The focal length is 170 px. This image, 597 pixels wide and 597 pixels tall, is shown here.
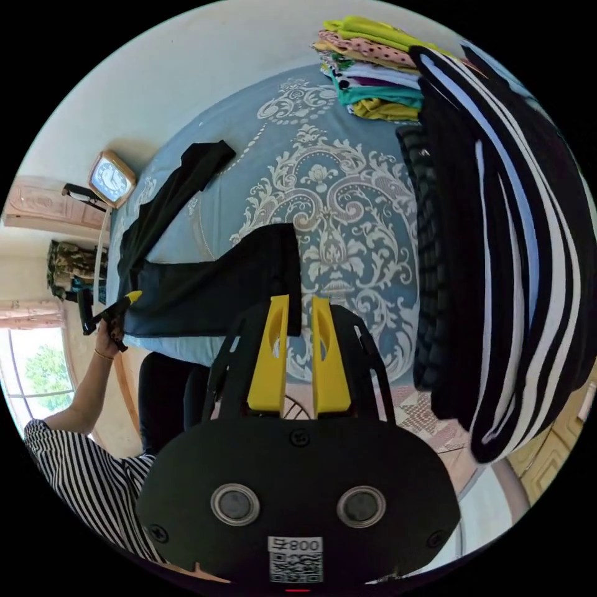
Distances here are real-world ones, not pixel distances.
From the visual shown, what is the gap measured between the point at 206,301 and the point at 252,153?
0.310 meters

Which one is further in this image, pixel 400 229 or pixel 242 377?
pixel 400 229

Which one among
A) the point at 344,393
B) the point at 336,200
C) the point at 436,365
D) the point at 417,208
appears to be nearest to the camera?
the point at 344,393

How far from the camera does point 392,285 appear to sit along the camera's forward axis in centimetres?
19.1

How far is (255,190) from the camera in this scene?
10.43 inches

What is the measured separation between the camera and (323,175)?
22.2 centimetres

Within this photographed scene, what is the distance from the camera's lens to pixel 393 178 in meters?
0.188

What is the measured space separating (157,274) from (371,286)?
0.497 m

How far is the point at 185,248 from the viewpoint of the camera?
0.333 m

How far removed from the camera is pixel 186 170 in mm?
330

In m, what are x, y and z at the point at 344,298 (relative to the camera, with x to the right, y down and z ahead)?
(0.055, -0.006, 0.211)

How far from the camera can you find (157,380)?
0.346 metres

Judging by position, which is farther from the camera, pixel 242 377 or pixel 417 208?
pixel 417 208

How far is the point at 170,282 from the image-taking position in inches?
13.55

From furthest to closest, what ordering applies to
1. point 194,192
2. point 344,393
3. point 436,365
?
point 194,192 > point 436,365 > point 344,393

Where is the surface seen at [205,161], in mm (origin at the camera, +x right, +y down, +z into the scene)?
(-223, -335, 297)

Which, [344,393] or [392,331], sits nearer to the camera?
[344,393]

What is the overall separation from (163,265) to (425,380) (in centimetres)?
55.4

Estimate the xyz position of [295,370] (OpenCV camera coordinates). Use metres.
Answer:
(-0.006, 0.092, 0.233)

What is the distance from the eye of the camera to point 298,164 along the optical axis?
23.6 cm

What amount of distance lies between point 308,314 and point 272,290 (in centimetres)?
6.0

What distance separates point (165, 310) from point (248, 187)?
0.326m

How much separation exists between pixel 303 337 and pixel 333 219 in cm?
16.3
